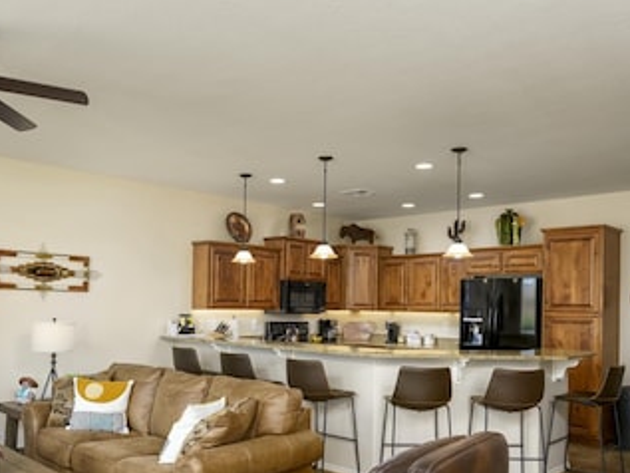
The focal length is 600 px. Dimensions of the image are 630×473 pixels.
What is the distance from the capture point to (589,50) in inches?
126

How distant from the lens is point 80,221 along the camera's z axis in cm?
603

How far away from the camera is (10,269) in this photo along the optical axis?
18.0 ft

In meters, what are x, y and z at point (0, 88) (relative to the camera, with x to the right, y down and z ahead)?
(-1.48, -0.69, 2.86)

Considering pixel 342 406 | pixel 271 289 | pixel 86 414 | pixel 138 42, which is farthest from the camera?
pixel 271 289

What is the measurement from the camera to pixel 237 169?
5883 millimetres

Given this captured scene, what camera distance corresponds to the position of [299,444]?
3534 millimetres

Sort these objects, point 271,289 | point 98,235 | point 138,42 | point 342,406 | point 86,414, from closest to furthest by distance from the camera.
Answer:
point 138,42 < point 86,414 < point 342,406 < point 98,235 < point 271,289

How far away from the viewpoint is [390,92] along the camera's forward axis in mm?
3780

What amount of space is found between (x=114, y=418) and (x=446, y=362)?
8.51ft

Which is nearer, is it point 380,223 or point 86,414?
point 86,414

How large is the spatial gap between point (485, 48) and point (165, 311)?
470 centimetres

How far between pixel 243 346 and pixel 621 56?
405cm

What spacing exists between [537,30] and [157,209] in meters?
4.71

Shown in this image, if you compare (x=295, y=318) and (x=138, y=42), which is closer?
(x=138, y=42)

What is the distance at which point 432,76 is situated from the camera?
3530mm

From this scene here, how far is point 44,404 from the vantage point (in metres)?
4.45

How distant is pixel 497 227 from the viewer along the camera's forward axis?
7.56 m

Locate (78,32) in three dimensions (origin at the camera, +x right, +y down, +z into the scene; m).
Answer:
(-1.16, -0.99, 3.02)

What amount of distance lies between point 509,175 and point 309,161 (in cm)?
200

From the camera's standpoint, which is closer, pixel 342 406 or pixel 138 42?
pixel 138 42

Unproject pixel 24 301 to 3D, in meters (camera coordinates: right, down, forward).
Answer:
(-2.75, 0.62, 5.57)

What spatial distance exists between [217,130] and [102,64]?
4.21 feet
